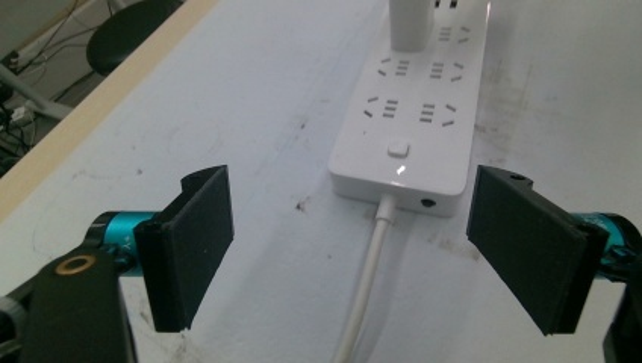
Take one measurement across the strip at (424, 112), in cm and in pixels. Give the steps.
Real span ~ 8.6 cm
Edge pixels: (350, 103), (474, 119)
Apparent span = sqrt((474 - 350)**2 + (119 - 103)**2) = 125 px
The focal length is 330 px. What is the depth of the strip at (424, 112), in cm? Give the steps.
Distance = focal length * real span / apparent span = 330 * 8.6 / 125 = 22.7 cm
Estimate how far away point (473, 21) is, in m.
0.272
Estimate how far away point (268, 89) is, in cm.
31.4
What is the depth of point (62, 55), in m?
1.849
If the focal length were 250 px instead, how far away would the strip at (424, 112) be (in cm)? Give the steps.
Distance = focal length * real span / apparent span = 250 * 8.6 / 125 = 17.2 cm
